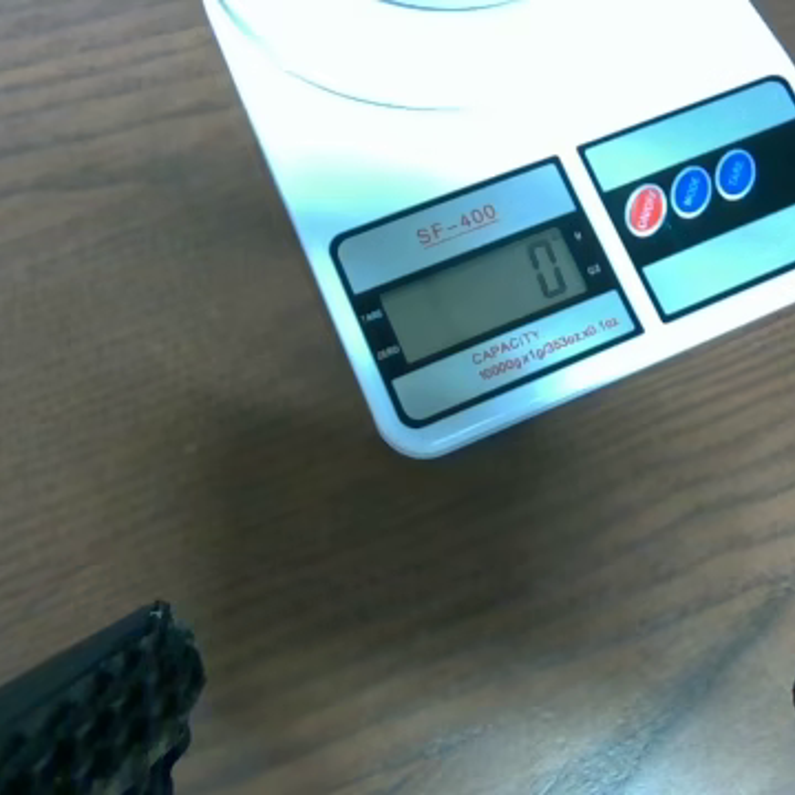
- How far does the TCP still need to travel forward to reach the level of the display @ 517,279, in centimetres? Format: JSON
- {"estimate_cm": 11.5}
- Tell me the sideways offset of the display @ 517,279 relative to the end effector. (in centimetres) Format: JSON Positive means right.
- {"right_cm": 0.6}
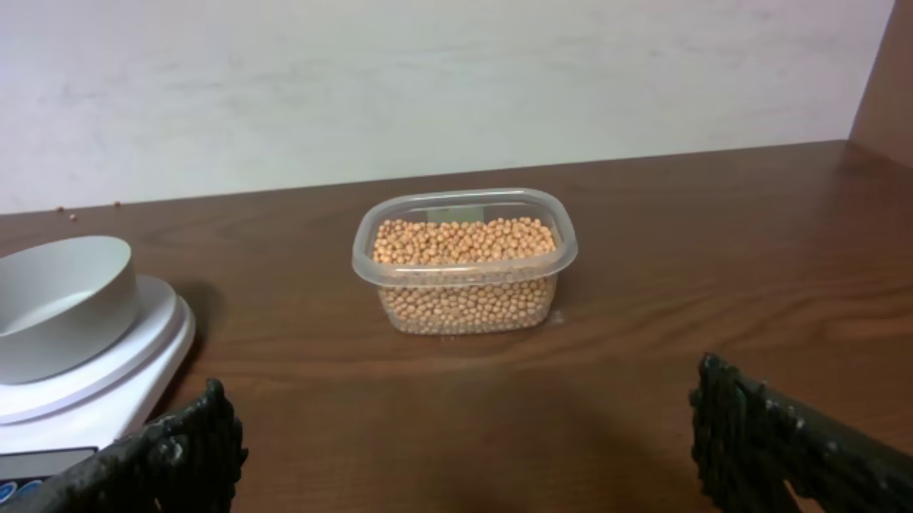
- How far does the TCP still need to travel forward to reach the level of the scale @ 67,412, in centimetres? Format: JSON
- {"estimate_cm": 14.5}
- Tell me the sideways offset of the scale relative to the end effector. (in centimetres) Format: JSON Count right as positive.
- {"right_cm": -24.0}
